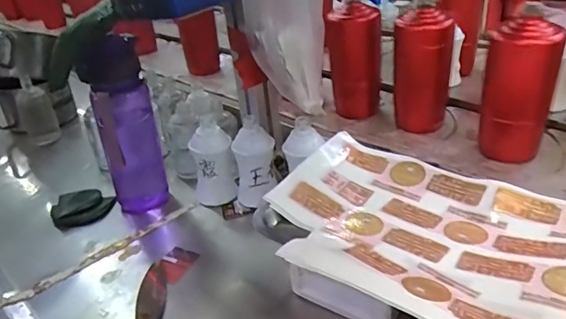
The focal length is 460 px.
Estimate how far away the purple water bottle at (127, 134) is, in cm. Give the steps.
Endpoints: (102, 37), (152, 209)
Actual size ≈ 22.6 cm
Size in pixels = sqrt((152 - 102)^2 + (209 - 37)^2) = 179 px
Depth = focal length * actual size / size in pixels = 460 * 22.6 / 179 = 58.1 cm
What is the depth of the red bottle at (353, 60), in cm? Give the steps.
Endpoints: (353, 0), (353, 119)
Actual size ≈ 18.7 cm
Size in pixels = 119 - 0 = 119 px
Depth = focal length * actual size / size in pixels = 460 * 18.7 / 119 = 72.3 cm
